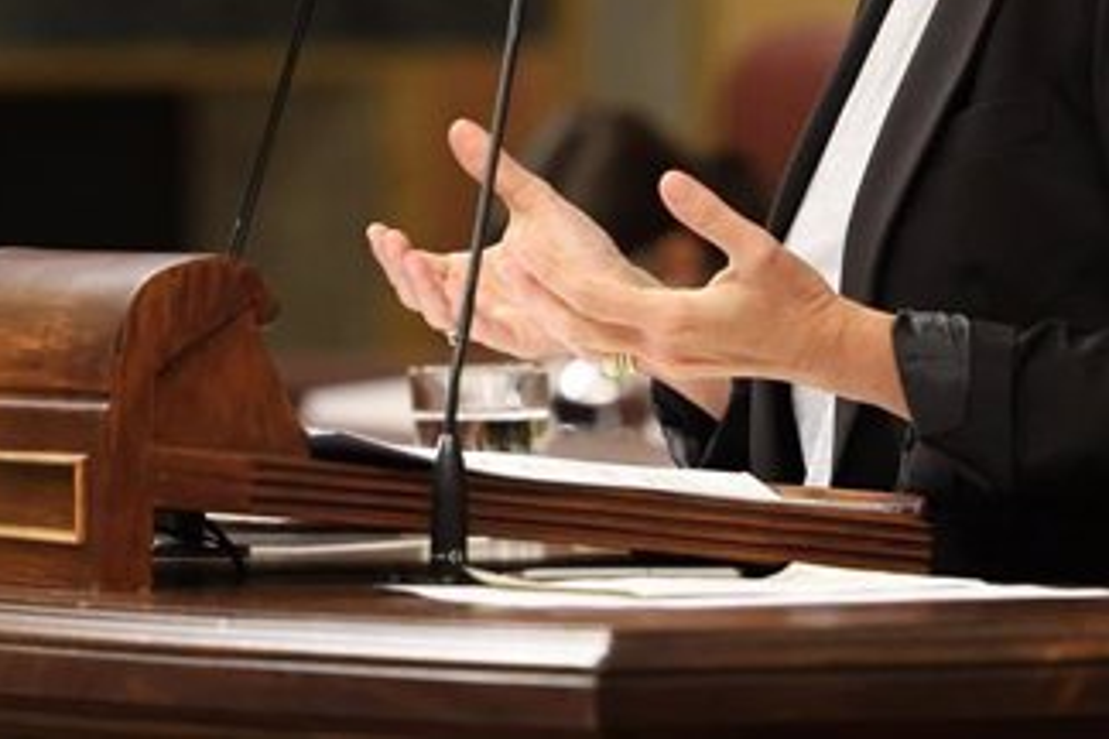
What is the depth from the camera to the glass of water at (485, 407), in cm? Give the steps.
Opposite edges: (410, 407), (552, 407)
Physical size across the line of sight: about 7.8 cm
Apparent size = 552 - 410 = 142 px
Focal length: about 9080 px
Distance = focal length * physical size / apparent size = 9080 * 7.8 / 142 = 498.8 cm
